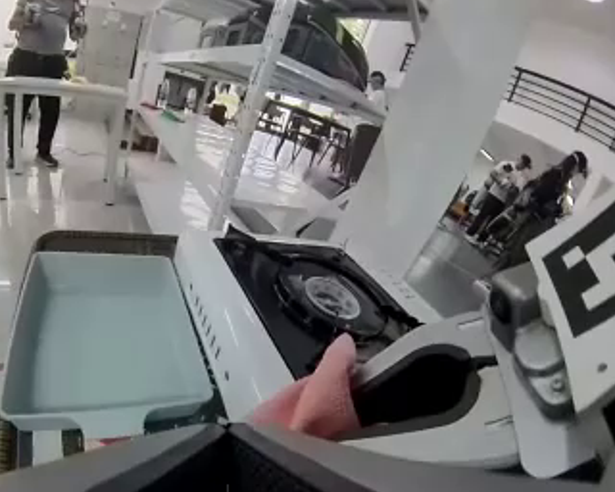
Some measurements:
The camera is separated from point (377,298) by 357 mm.
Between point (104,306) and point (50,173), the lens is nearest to point (104,306).
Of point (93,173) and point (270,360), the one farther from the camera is point (93,173).
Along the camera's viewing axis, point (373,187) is 965 mm out.
